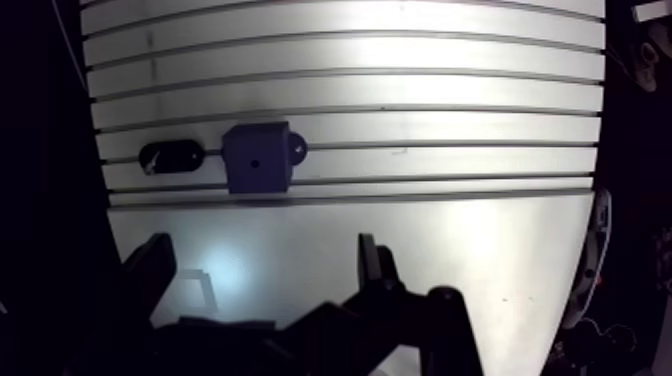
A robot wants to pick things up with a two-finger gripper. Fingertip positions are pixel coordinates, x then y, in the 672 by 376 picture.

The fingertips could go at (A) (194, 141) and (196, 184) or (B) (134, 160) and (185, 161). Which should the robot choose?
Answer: B

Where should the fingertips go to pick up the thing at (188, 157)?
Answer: [[157, 142], [160, 184]]

